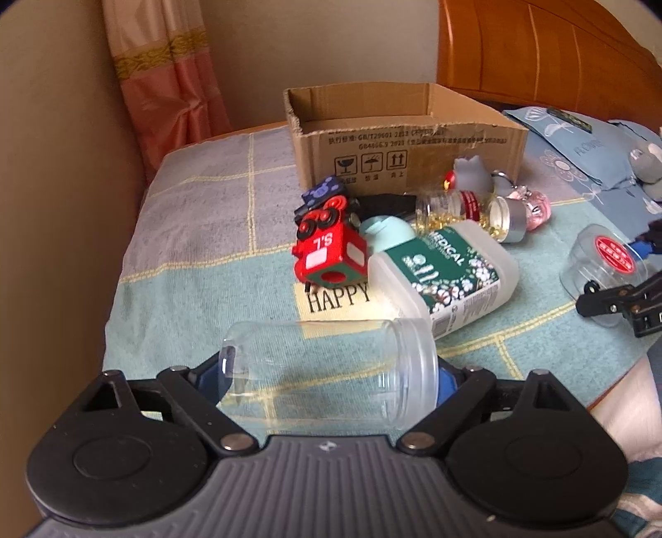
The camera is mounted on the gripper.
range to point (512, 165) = 28.5 cm.
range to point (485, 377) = 8.8 cm.
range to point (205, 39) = 56.3 cm.
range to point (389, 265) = 18.0 cm.
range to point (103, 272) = 48.6 cm.
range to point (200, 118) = 61.8 cm.
